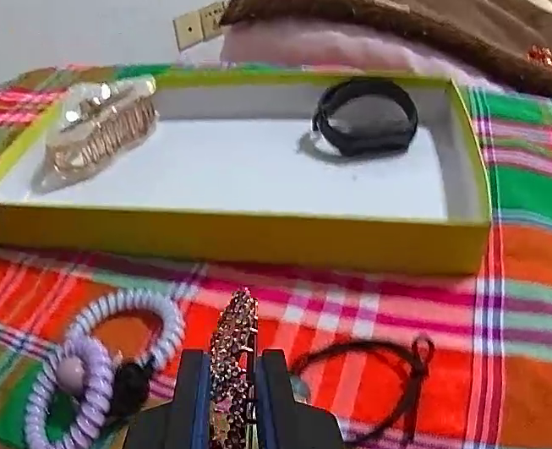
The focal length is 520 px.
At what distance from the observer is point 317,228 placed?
22.8 cm

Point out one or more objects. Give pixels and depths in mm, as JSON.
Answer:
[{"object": "rhinestone clip", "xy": [236, 388], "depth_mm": 123}]

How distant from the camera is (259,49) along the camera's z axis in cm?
58.3

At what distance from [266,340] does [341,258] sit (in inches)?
2.07

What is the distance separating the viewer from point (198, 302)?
0.772 feet

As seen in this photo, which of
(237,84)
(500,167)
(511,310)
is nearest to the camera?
(511,310)

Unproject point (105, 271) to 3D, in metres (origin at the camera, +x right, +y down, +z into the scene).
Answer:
(-0.087, 0.024, 0.256)

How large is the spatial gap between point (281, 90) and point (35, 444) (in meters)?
0.27

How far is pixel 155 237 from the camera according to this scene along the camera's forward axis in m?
0.25

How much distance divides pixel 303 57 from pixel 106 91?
265 millimetres

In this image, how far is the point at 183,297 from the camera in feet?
0.78

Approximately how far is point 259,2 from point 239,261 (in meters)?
0.43

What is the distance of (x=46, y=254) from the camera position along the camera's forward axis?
0.884 ft

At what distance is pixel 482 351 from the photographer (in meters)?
0.20

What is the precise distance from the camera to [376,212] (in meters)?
0.27

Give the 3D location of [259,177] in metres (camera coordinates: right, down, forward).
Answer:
(-0.009, -0.027, 0.306)

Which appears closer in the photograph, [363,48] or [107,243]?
[107,243]

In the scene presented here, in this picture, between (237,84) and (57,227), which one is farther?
(237,84)
